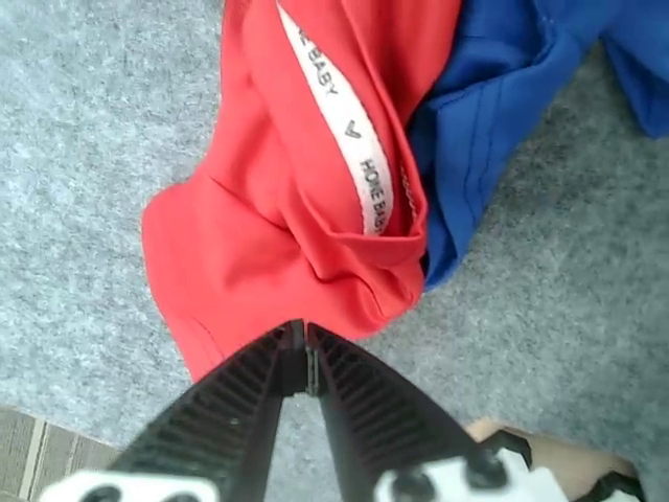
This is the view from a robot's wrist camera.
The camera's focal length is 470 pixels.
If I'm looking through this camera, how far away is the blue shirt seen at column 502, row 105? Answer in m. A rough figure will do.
~0.14 m.
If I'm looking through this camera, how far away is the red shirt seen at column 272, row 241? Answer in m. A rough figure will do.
~0.16 m.
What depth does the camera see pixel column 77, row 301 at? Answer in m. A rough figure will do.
~0.22 m.
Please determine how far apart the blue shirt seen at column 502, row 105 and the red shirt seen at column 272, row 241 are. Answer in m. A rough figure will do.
~0.08 m.
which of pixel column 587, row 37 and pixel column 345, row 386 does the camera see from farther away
Pixel column 587, row 37.
